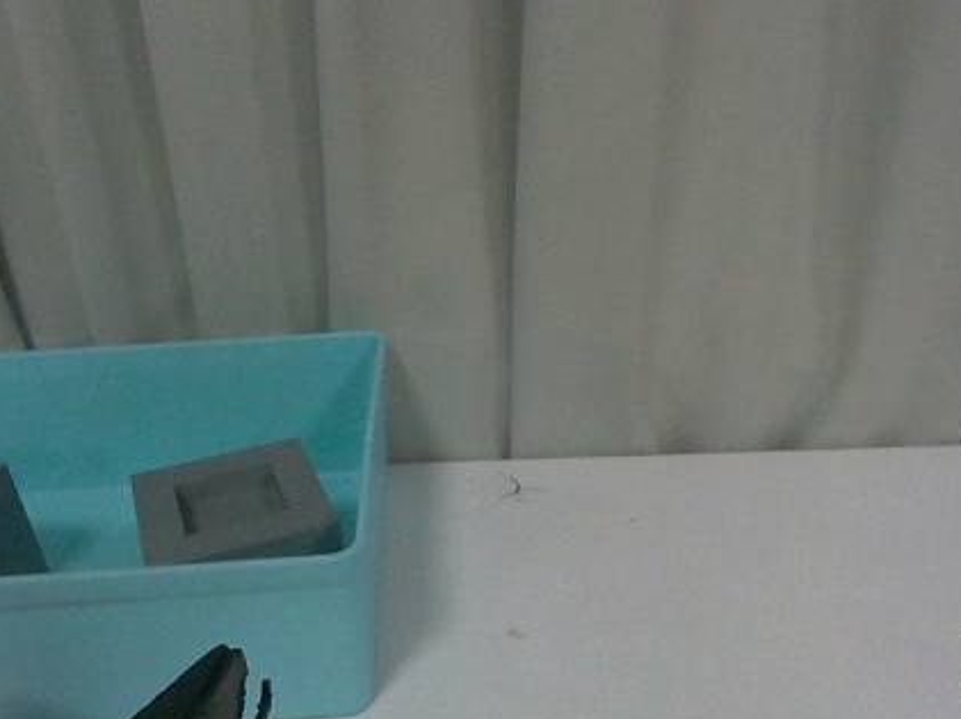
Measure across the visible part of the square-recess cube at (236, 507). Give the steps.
Physical span: about 8.9 cm
Opposite edges: (140, 524), (325, 493)
Span in the image = sqrt((325 - 140)^2 + (524 - 493)^2) = 188 px
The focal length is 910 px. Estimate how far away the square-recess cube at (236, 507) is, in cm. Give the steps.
Distance from the camera = focal length * physical span / span in the image = 910 * 8.9 / 188 = 43.1 cm
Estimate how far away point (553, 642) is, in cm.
47.8
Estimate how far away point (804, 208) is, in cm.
54.0
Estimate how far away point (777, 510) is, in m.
0.577
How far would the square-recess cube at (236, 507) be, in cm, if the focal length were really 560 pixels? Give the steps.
Distance from the camera = focal length * physical span / span in the image = 560 * 8.9 / 188 = 26.5 cm
